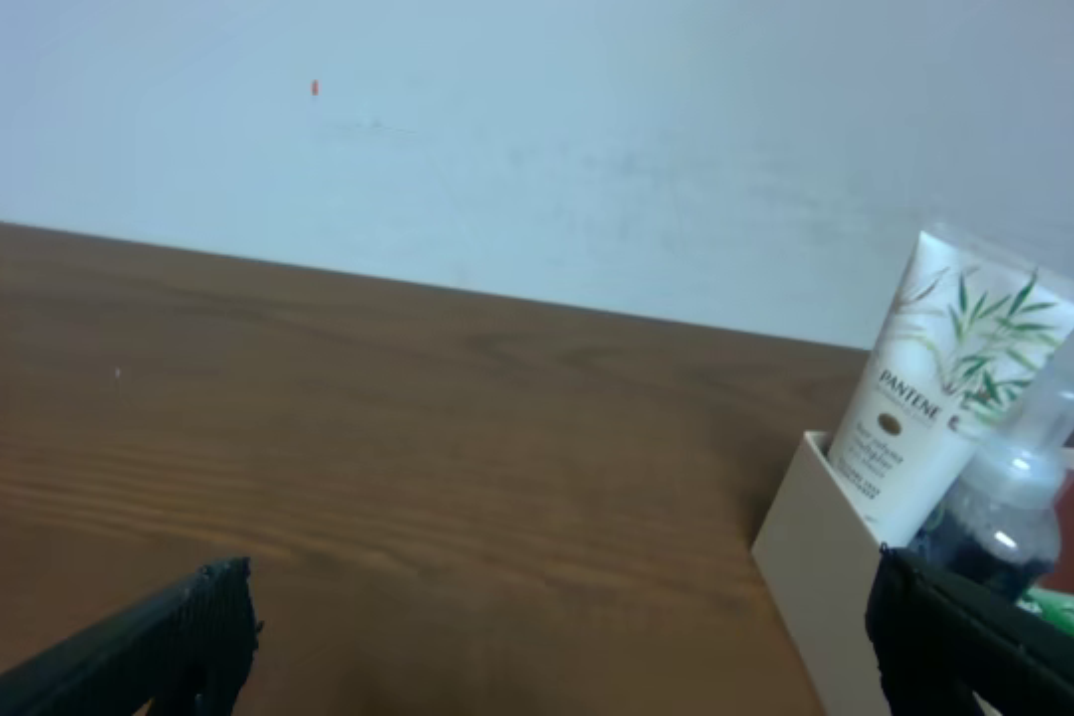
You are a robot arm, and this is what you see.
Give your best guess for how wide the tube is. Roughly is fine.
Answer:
About 59 mm, judging by the image.
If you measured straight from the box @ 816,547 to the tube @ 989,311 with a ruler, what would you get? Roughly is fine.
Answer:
Somewhere around 138 mm.
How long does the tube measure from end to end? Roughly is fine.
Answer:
Somewhere around 125 mm.
